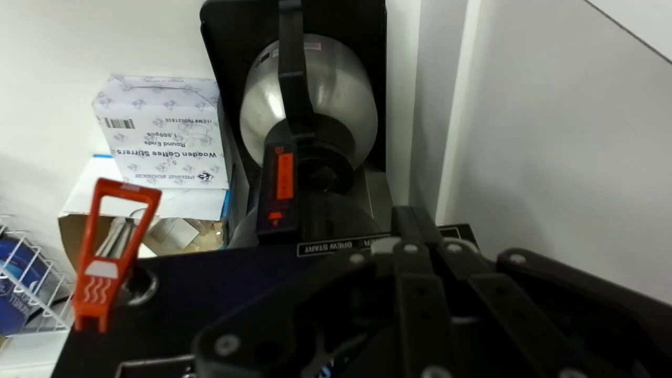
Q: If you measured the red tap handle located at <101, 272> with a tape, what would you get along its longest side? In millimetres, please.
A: Around 58 mm, longest side.
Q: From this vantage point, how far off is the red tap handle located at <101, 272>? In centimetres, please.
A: Maybe 16.1 cm.
